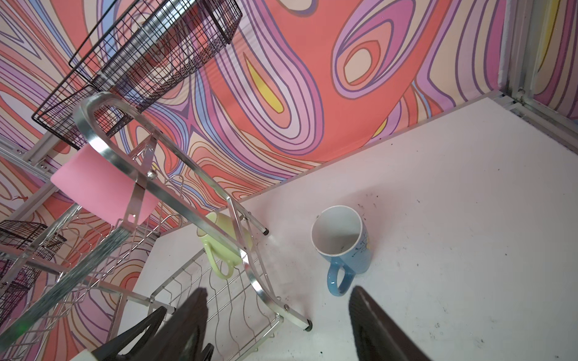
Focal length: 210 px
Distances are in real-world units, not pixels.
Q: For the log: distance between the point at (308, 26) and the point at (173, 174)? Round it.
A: 56 cm.
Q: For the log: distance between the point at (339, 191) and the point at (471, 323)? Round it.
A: 29 cm.
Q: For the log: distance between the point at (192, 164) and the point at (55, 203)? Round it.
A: 65 cm.
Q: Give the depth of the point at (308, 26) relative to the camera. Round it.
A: 41 cm.
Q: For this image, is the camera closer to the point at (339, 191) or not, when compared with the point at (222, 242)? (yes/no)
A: No.
